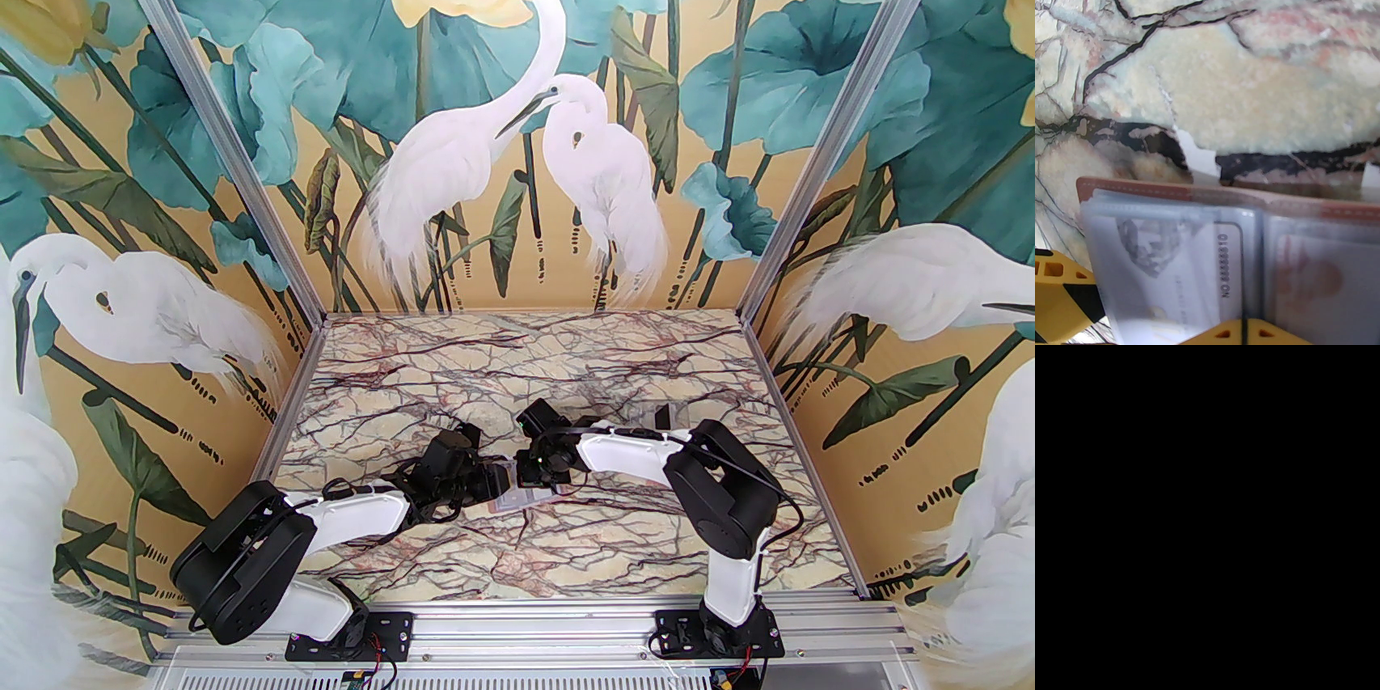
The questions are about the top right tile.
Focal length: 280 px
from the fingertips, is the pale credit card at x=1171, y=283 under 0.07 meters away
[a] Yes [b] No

a

